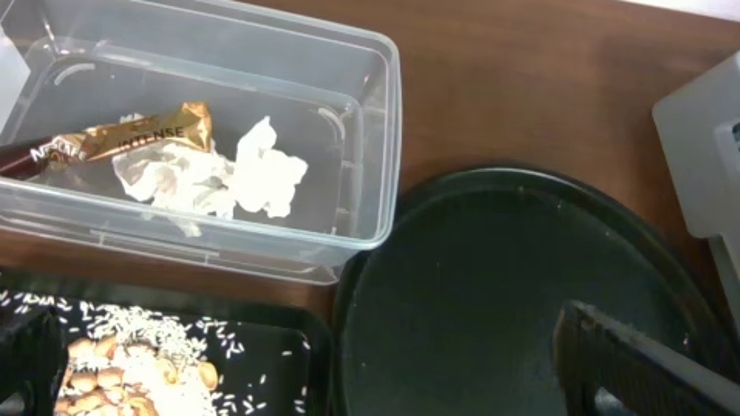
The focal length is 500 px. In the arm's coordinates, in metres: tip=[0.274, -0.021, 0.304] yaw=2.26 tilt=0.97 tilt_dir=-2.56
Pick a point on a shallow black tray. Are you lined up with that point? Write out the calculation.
Shallow black tray: pixel (272, 328)
Going straight down, the gripper lands at: (240, 403)
Error right in the image ≈ 0.021 m
Error up in the image ≈ 0.054 m
Image right, in the arm's axes = (cos(yaw), sin(yaw)) = (cos(2.26), sin(2.26)) = (-0.636, 0.772)
Image up, in the arm's axes = (-sin(yaw), cos(yaw)) = (-0.772, -0.636)
Move = error right · image right + error up · image up = 0.021 · (-0.636, 0.772) + 0.054 · (-0.772, -0.636) = (-0.055, -0.018) m
Goal = tip + move = (0.274, -0.021) + (-0.055, -0.018) = (0.219, -0.039) m
Length of the move = √((-0.055)² + (-0.018)²) = 0.058 m
Lined up (within 0.02 m)? 0.058 ≥ 0.02, so no
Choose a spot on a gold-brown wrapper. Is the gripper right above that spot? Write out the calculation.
Gold-brown wrapper: pixel (183, 127)
Going straight down, the gripper lands at: (240, 403)
Error right in the image ≈ -0.064 m
Error up in the image ≈ 0.195 m
Image right, in the arm's axes = (cos(yaw), sin(yaw)) = (cos(2.26), sin(2.26)) = (-0.636, 0.772)
Image up, in the arm's axes = (-sin(yaw), cos(yaw)) = (-0.772, -0.636)
Move = error right · image right + error up · image up = -0.064 · (-0.636, 0.772) + 0.195 · (-0.772, -0.636) = (-0.110, -0.173) m
Goal = tip + move = (0.274, -0.021) + (-0.110, -0.173) = (0.164, -0.194) m
Length of the move = √((-0.110)² + (-0.173)²) = 0.205 m
Lined up (within 0.02 m)? 0.205 ≥ 0.02, so no
